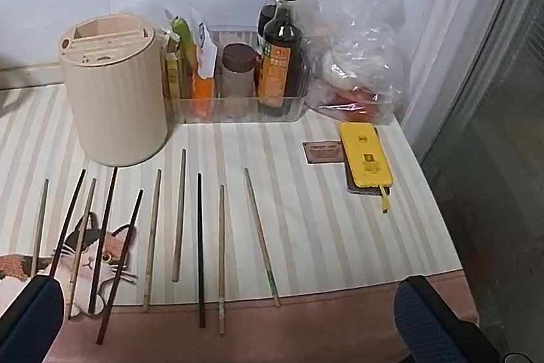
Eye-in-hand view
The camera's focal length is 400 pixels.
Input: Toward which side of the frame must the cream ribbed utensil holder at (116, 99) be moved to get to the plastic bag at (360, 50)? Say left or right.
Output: Right.
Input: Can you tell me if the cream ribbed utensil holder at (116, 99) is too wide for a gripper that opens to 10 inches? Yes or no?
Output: No.
